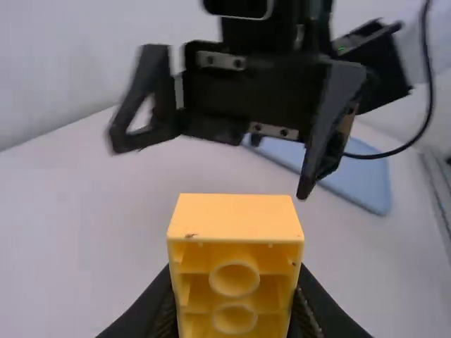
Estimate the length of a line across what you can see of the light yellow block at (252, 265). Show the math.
Physical size ≈ 3.3 cm
Edge pixels: (170, 265), (299, 265)
Size in pixels = 299 - 170 = 129 px
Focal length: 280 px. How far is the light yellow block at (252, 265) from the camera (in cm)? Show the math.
Distance from the camera = focal length × physical size / size in pixels = 280 × 3.3 / 129 = 7.2 cm
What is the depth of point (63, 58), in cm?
39.7
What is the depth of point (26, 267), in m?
0.268
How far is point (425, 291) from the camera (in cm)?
39.9
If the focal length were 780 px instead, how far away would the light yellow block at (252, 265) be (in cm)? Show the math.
Distance from the camera = focal length × physical size / size in pixels = 780 × 3.3 / 129 = 20.0 cm
